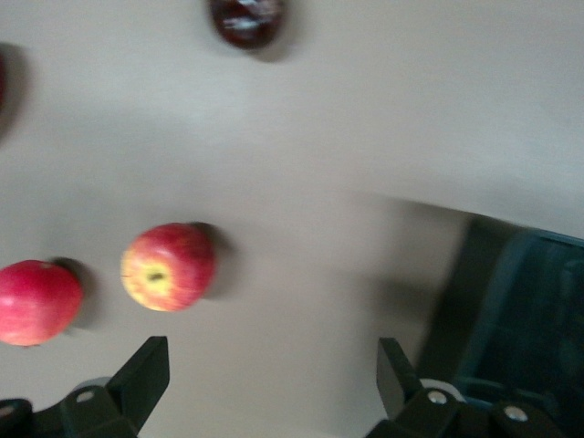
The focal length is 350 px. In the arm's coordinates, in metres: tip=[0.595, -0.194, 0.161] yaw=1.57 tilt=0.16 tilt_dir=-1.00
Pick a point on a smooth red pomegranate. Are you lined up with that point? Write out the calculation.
Smooth red pomegranate: at (37, 301)
Where the gripper would land: (308, 259)
Error right in the image: about -0.237 m
Error up in the image: about -0.030 m
Image right, in the arm's axes = (cos(yaw), sin(yaw)) = (cos(1.57), sin(1.57)) = (0.001, 1.000)
Image up, in the arm's axes = (-sin(yaw), cos(yaw)) = (-1.000, 0.001)
Move = error right * image right + error up * image up = -0.237 * (0.001, 1.000) + (-0.030) * (-1.000, 0.001) = (0.030, -0.237) m
Target = tip + move = (0.595, -0.194) + (0.030, -0.237) = (0.625, -0.431) m
Length of the move = sqrt(0.030^2 + (-0.237)^2) = 0.239 m
Lined up (within 0.02 m)? 0.239 >= 0.02, so no
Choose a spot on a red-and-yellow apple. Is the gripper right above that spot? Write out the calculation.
Red-and-yellow apple: at (169, 267)
Where the gripper would land: (308, 259)
Error right in the image: about -0.104 m
Error up in the image: about 0.008 m (measured parallel to the ground, though from here the point appears below the landing spot)
Image right, in the arm's axes = (cos(yaw), sin(yaw)) = (cos(1.57), sin(1.57)) = (0.001, 1.000)
Image up, in the arm's axes = (-sin(yaw), cos(yaw)) = (-1.000, 0.001)
Move = error right * image right + error up * image up = -0.104 * (0.001, 1.000) + 0.008 * (-1.000, 0.001) = (-0.008, -0.104) m
Target = tip + move = (0.595, -0.194) + (-0.008, -0.104) = (0.587, -0.298) m
Length of the move = sqrt((-0.008)^2 + (-0.104)^2) = 0.104 m
Lined up (within 0.02 m)? 0.104 >= 0.02, so no
